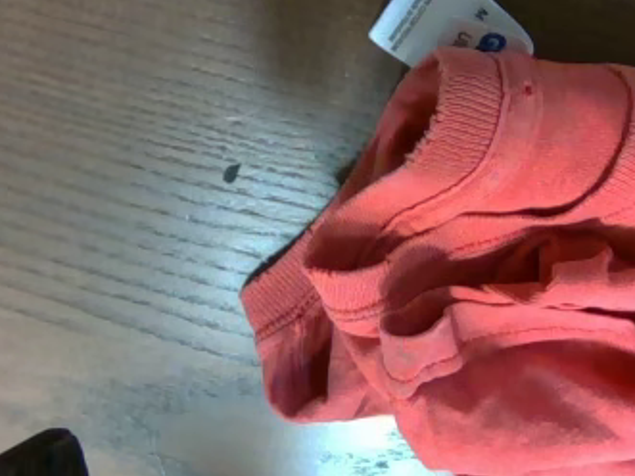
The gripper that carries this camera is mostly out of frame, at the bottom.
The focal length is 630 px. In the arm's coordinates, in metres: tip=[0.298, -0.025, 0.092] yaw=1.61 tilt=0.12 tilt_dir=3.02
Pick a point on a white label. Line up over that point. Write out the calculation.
White label: pixel (442, 14)
Where the gripper would land: (373, 289)
Gap right in the picture ≈ 0.019 m
Gap up in the picture ≈ 0.065 m
Picture right, in the arm's axes = (cos(yaw), sin(yaw)) = (cos(1.61), sin(1.61)) = (-0.039, 0.999)
Picture up, in the arm's axes = (-sin(yaw), cos(yaw)) = (-0.999, -0.039)
Move = gap right × picture right + gap up × picture up = 0.019 × (-0.039, 0.999) + 0.065 × (-0.999, -0.039) = (-0.066, 0.016) m
Target = tip + move = (0.298, -0.025) + (-0.066, 0.016) = (0.232, -0.009) m
Length of the move = √((-0.066)² + 0.016²) = 0.068 m
Lined up to begin with (within 0.02 m)? 0.068 ≥ 0.02, so no
